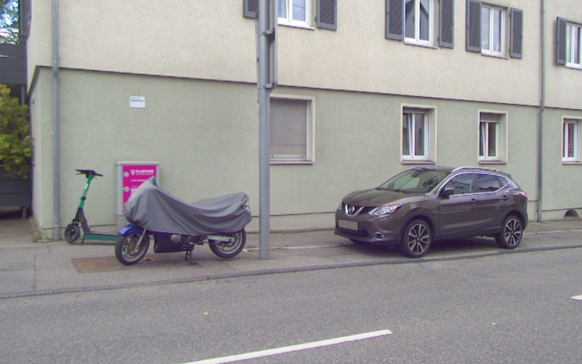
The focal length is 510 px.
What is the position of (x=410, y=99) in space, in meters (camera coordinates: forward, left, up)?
(13.16, -3.12, 2.07)

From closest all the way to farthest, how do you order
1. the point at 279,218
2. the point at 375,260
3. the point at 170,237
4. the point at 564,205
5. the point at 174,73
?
1. the point at 170,237
2. the point at 375,260
3. the point at 174,73
4. the point at 279,218
5. the point at 564,205

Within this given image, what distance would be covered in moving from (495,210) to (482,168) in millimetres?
4805

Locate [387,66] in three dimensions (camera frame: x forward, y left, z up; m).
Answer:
(12.72, -2.43, 2.78)

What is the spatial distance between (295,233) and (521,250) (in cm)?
460

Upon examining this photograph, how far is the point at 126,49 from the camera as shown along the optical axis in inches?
377

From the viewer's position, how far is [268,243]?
983 cm

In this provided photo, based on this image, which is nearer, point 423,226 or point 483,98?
point 423,226

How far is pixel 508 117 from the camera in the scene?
1510cm

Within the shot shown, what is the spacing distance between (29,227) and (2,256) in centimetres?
291

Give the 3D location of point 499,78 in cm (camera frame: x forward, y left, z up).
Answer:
(1473, -608, 289)

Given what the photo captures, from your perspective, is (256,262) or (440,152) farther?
(440,152)

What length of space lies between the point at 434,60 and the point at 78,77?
8.99 m

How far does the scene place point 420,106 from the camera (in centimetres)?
1358

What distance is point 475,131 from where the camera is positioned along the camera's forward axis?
14408 mm

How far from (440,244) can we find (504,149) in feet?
20.2

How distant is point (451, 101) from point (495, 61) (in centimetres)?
208

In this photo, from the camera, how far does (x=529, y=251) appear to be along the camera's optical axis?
10.2 meters

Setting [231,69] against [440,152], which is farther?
[440,152]

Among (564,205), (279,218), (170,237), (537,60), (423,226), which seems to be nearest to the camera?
(170,237)

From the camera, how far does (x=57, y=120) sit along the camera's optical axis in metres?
9.10

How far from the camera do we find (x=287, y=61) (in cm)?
1128

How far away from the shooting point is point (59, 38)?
8971 millimetres
